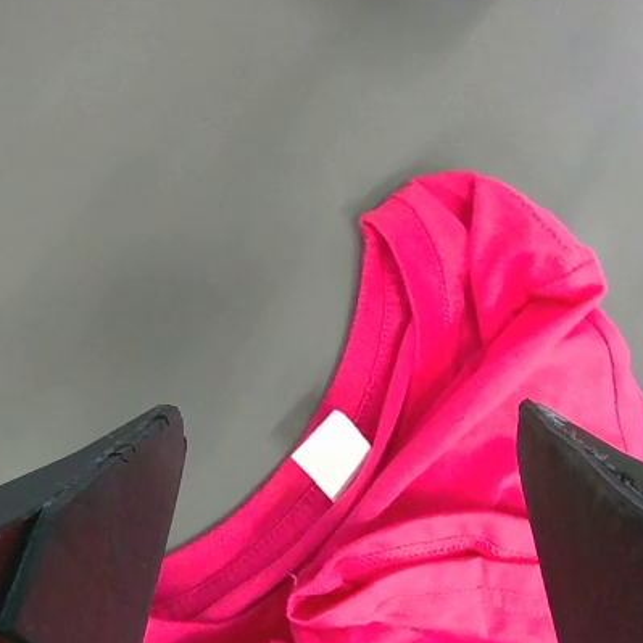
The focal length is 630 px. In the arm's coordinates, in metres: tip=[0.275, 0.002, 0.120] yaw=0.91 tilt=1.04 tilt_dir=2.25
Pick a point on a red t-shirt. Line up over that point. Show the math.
Red t-shirt: at (387, 601)
Spot straight below the gripper: (257, 418)
Gap right in the image ~ 0.048 m
Gap up in the image ~ -0.070 m
Image right, in the arm's axes = (cos(yaw), sin(yaw)) = (cos(0.91), sin(0.91)) = (0.614, 0.790)
Image up, in the arm's axes = (-sin(yaw), cos(yaw)) = (-0.790, 0.614)
Move = gap right * image right + gap up * image up = 0.048 * (0.614, 0.790) + (-0.070) * (-0.790, 0.614) = (0.085, -0.005) m
Target = tip + move = (0.275, 0.002) + (0.085, -0.005) = (0.360, -0.003) m
Distance to move = sqrt(0.085**2 + (-0.005)**2) = 0.085 m
Lined up before moving (within 0.02 m)? 0.085 >= 0.02, so no
